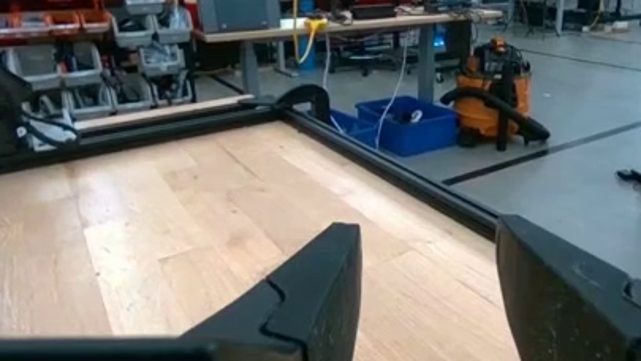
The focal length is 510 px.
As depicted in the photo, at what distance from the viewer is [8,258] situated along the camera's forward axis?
0.478m

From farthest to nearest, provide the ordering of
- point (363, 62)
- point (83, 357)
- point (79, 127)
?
point (363, 62), point (79, 127), point (83, 357)

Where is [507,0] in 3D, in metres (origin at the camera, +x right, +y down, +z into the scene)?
(1.962, -1.888, 5.088)

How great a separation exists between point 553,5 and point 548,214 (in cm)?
381.4

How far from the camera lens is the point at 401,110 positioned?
2.966 metres

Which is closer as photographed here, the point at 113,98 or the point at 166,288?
the point at 166,288

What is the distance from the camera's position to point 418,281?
397 millimetres

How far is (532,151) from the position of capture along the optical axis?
2705mm

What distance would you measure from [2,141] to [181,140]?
20.8 cm

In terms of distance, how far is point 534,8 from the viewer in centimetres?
510.6

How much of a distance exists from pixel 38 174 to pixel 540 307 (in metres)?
0.693

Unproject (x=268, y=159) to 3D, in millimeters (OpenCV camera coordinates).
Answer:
(-64, -28, 664)

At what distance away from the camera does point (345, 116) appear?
8.872ft

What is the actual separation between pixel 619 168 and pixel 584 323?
2785 mm

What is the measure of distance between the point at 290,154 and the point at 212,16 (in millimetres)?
1723

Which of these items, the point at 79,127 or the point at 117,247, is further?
the point at 79,127

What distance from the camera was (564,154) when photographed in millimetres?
2624

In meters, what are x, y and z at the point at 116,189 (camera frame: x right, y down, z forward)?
(-0.227, 0.008, 0.606)

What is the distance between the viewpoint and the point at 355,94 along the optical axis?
11.279ft

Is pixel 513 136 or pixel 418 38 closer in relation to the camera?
pixel 513 136

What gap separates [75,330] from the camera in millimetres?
380

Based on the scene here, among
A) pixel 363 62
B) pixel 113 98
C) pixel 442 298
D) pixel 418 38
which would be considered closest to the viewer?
pixel 442 298

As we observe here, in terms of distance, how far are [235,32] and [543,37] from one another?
3962mm
